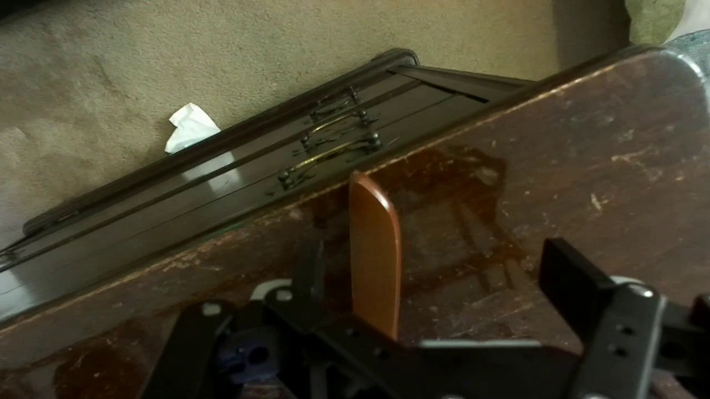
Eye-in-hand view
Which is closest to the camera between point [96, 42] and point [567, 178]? point [567, 178]
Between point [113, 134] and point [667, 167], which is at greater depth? point [113, 134]
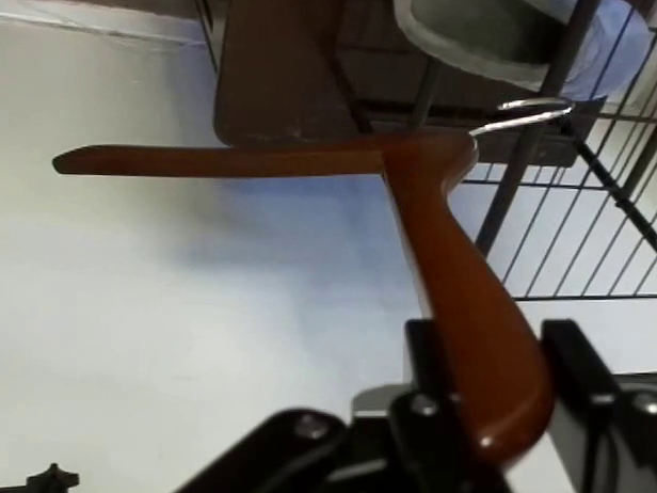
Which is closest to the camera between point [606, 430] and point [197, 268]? point [606, 430]
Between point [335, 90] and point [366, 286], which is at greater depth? point [366, 286]
